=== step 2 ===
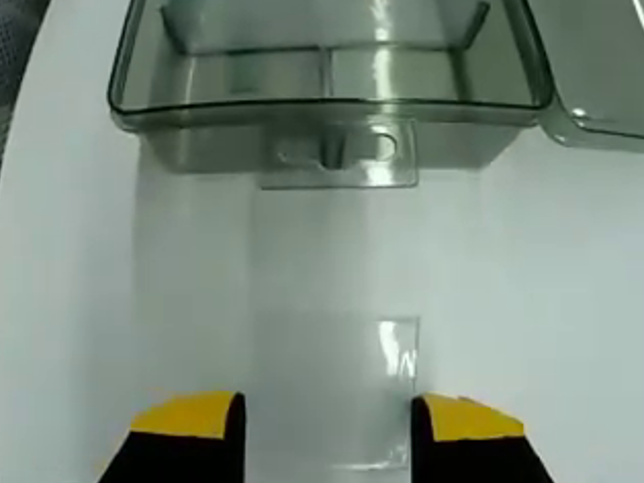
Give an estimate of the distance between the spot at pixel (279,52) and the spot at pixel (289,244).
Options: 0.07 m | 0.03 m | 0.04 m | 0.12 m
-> 0.07 m
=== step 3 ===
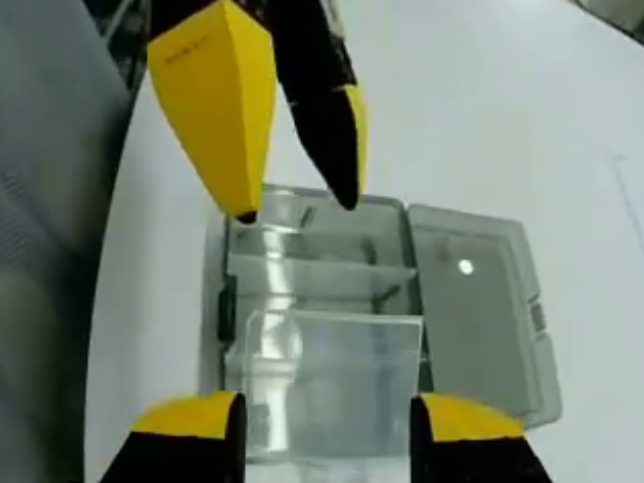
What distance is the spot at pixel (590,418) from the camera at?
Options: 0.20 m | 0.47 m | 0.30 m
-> 0.30 m
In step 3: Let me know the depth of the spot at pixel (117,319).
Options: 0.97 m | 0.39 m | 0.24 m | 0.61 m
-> 0.24 m
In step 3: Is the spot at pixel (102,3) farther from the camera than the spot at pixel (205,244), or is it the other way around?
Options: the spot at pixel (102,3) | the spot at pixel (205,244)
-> the spot at pixel (102,3)
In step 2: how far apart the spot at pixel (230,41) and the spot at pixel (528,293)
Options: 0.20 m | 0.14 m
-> 0.14 m
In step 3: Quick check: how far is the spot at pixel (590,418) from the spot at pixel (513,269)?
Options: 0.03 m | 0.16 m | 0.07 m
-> 0.16 m
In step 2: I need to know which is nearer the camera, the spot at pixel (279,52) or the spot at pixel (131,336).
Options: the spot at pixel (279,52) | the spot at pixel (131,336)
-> the spot at pixel (131,336)
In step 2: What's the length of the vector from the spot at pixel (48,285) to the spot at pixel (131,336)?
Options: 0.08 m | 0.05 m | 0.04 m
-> 0.04 m
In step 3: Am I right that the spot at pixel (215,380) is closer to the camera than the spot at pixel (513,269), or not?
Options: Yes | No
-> Yes
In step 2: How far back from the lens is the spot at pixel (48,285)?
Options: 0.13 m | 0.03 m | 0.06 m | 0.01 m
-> 0.13 m
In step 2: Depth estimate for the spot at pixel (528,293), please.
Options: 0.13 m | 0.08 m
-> 0.13 m
